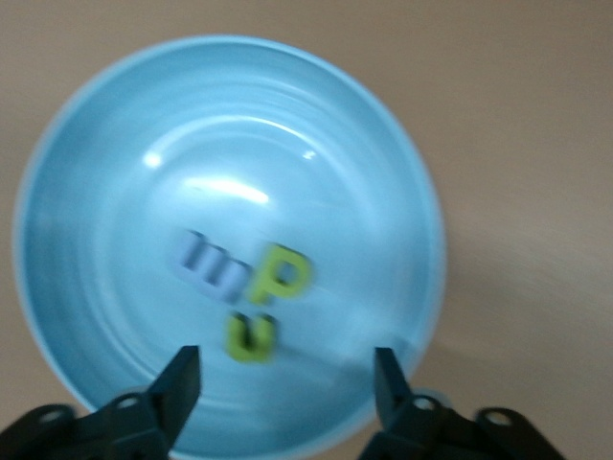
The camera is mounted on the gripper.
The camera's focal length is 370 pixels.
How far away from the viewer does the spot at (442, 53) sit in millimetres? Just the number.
184
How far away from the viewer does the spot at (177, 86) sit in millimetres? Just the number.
177
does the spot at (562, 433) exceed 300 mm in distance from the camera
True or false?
False.
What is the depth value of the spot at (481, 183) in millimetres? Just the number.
186
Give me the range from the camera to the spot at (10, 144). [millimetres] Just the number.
199
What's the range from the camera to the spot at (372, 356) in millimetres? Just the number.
177
